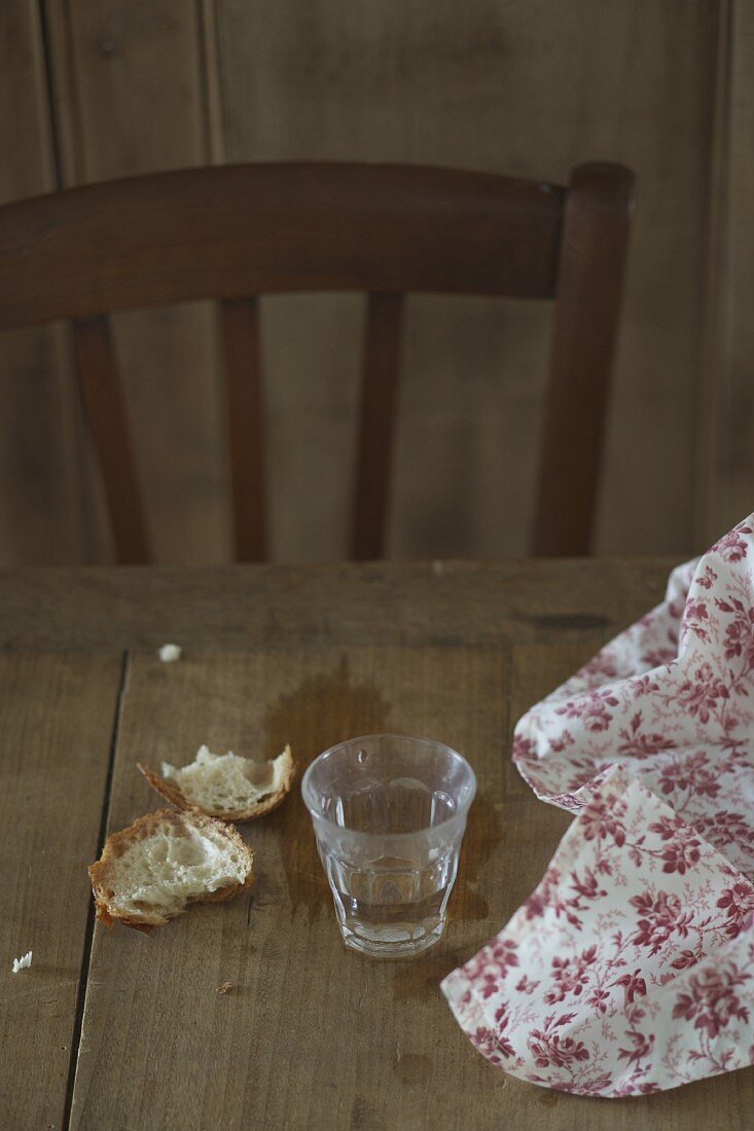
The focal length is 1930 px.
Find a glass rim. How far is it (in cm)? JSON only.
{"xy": [387, 835], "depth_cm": 85.5}
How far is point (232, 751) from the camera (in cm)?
98.5
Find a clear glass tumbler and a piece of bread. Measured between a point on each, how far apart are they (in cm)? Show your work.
Clear glass tumbler: at (390, 836), depth ≈ 83.6 cm
Piece of bread: at (168, 868), depth ≈ 90.0 cm
Difference across the image ≈ 10.6 cm
Depth difference = 90.0 - 83.6 = 6.4 cm
Straight-line distance = √(difference across the image² + depth difference²) = √(10.6² + 6.4²) = 12.4 cm
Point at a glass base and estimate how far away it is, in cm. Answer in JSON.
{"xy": [391, 940], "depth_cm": 86.5}
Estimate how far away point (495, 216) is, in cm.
120.0
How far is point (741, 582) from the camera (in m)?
0.92
